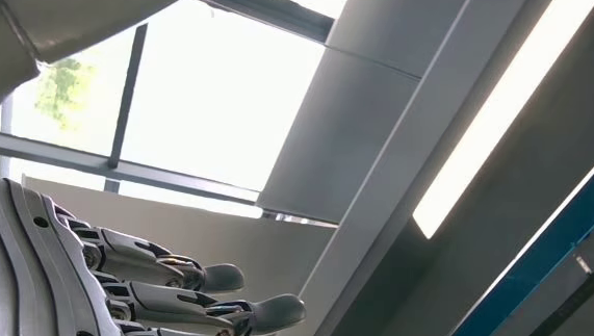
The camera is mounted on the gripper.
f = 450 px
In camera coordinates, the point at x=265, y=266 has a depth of 2.28 m.
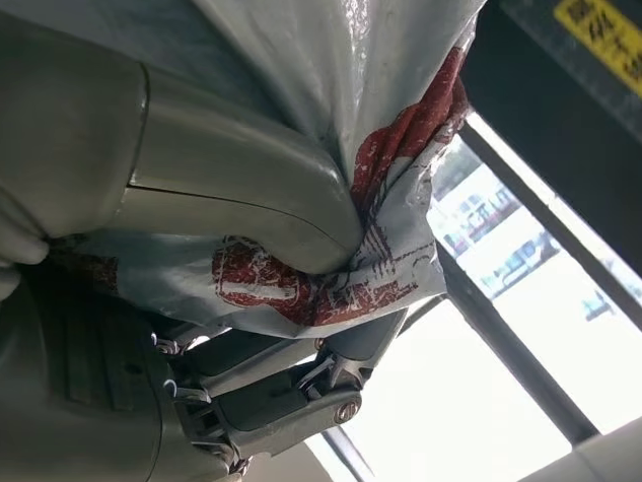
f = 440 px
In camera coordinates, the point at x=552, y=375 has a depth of 1.65 m.
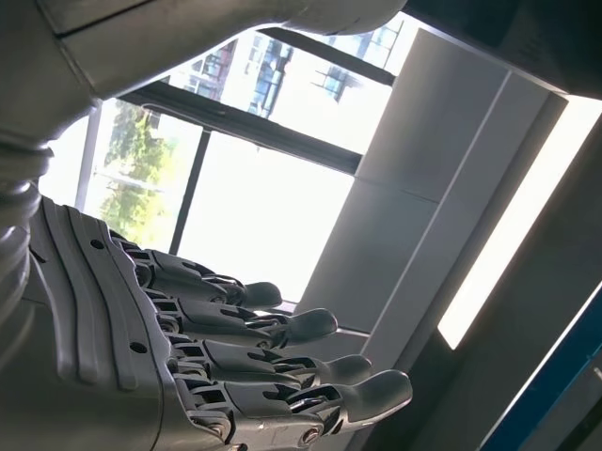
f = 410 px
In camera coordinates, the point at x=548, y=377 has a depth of 1.16 m.
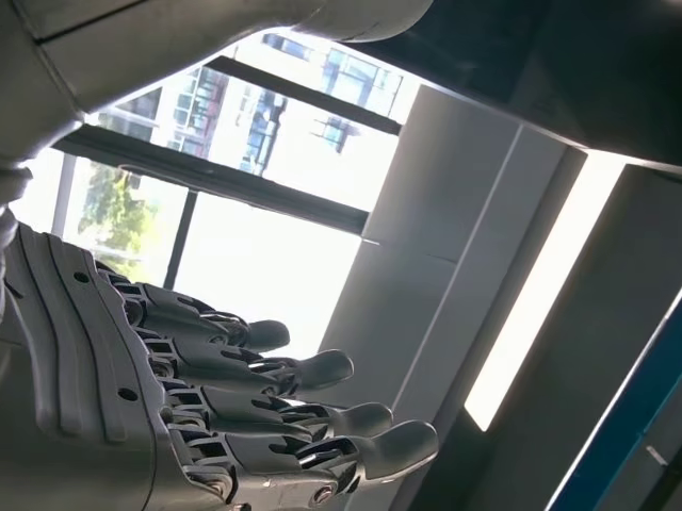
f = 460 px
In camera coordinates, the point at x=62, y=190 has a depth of 1.84 m.
